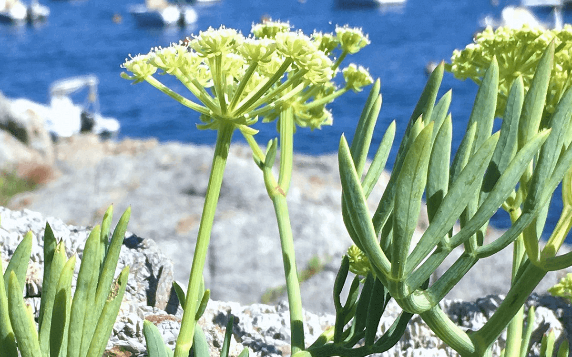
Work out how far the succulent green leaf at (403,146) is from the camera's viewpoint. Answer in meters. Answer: The succulent green leaf at (403,146) sits about 0.274 m away.
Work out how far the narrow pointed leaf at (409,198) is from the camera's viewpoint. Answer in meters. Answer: The narrow pointed leaf at (409,198) sits about 0.240 m away.
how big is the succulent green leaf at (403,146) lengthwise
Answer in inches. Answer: 2.1 in end to end.
